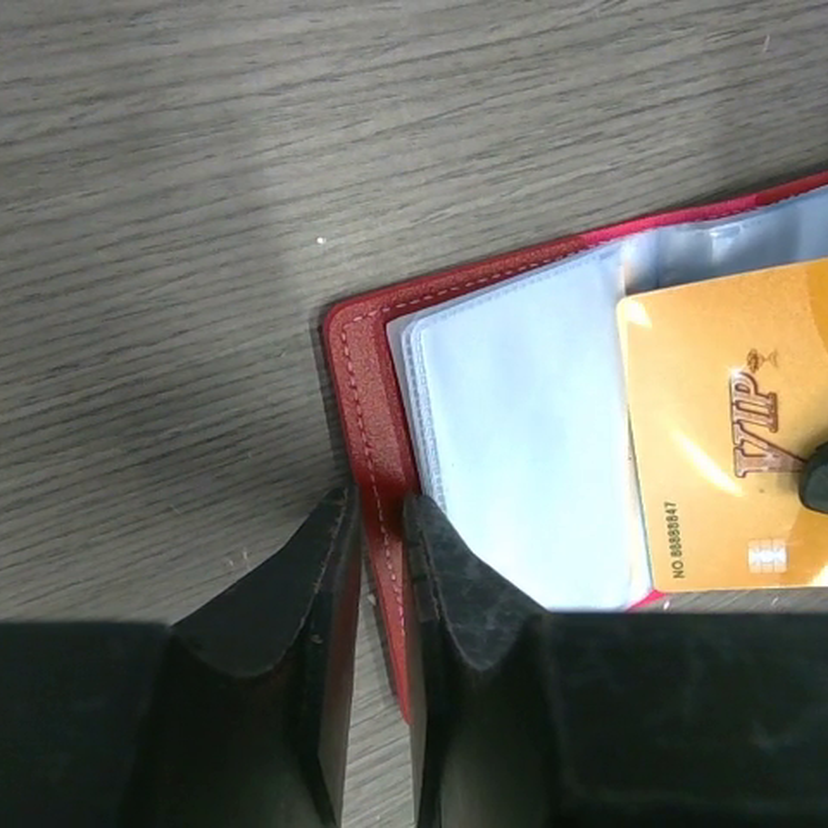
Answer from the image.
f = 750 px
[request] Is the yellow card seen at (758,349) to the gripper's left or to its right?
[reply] right
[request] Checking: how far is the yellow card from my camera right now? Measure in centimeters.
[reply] 15.8
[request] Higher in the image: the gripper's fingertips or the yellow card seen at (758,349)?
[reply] the yellow card seen at (758,349)
